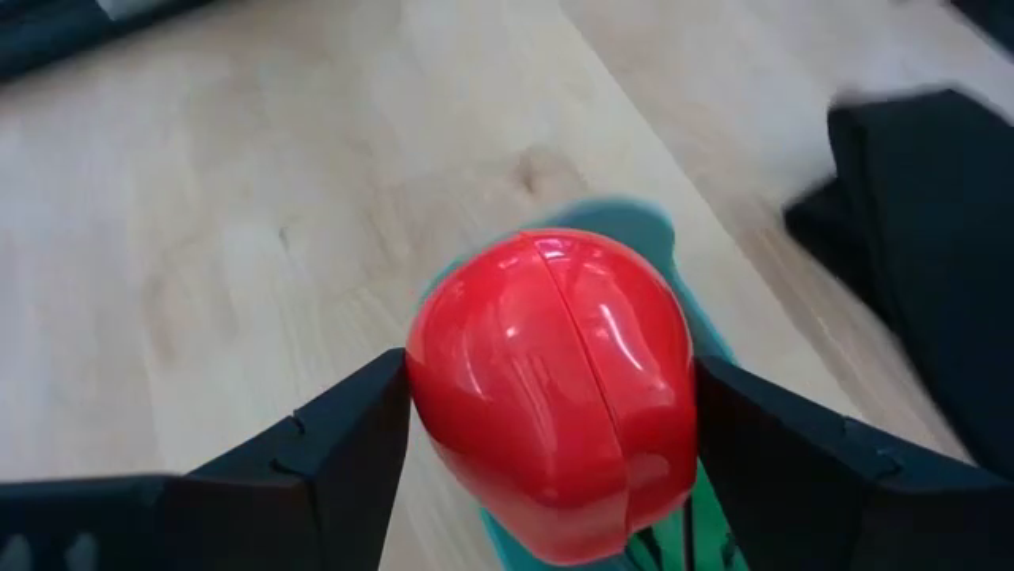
[request] Suppose the photo is turned upside down. Does the red ball end up nearer the bottom than the tupperware?
[reply] No
[request] If the two objects were actually the same size, which would look smaller in the image, the red ball or the tupperware?
[reply] The tupperware
